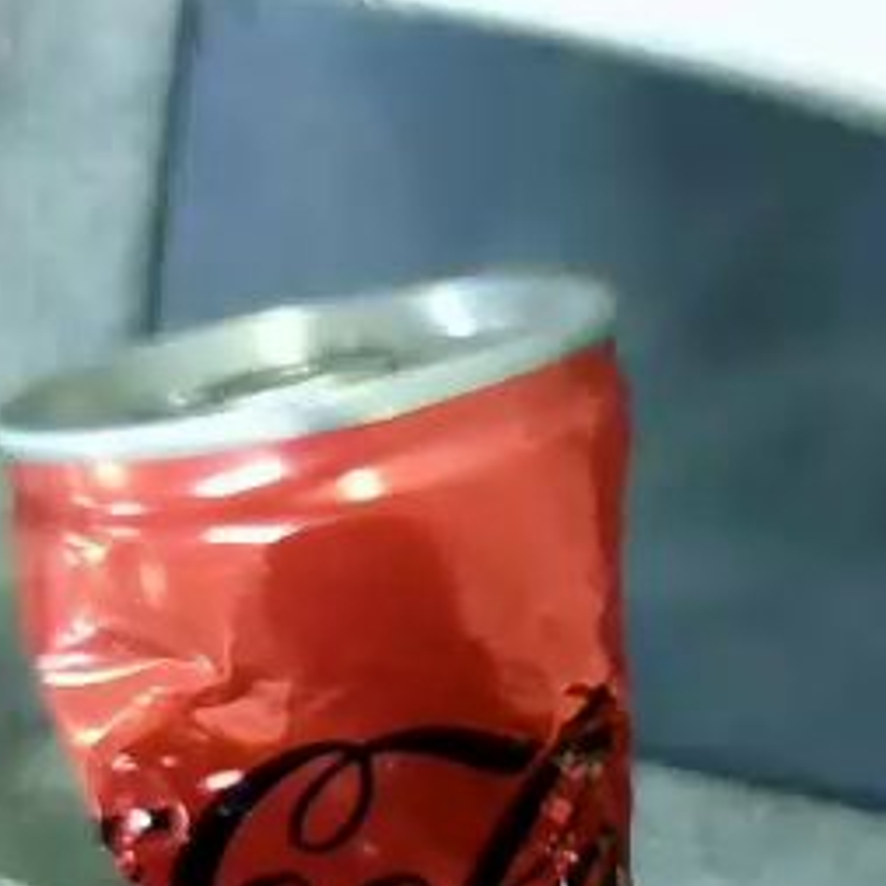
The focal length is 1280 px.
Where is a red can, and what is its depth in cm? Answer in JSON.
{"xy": [320, 534], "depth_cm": 9.7}
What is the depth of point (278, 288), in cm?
25.2
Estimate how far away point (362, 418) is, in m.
0.097
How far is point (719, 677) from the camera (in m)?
0.294
